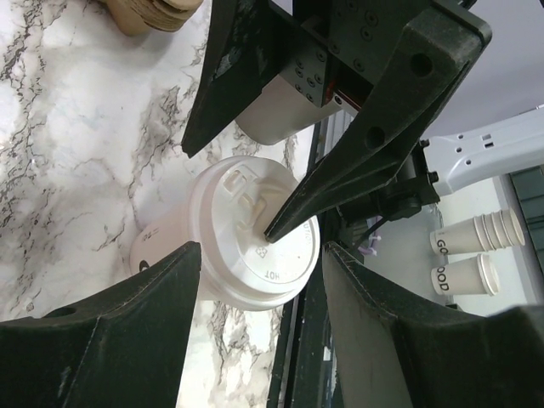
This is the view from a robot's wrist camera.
Q: I'd like the distance from the camera to the lid at (253,189).
1: 10.4 inches
2: 7.4 inches
3: 14.7 inches
4: 20.7 inches
A: 2
Q: What lateral offset separates the lid at (253,189) from the gripper's fingertips?
A: 0.2 inches left
